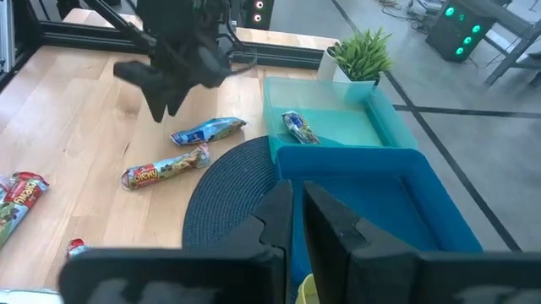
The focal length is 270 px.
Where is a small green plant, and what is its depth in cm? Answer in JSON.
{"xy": [359, 54], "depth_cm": 56.4}
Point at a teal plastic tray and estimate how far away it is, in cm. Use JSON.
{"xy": [348, 112], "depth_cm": 63.1}
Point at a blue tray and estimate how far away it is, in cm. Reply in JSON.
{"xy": [382, 180], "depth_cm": 50.4}
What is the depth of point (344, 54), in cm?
59.2
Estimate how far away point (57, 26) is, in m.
0.623
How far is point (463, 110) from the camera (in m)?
2.639
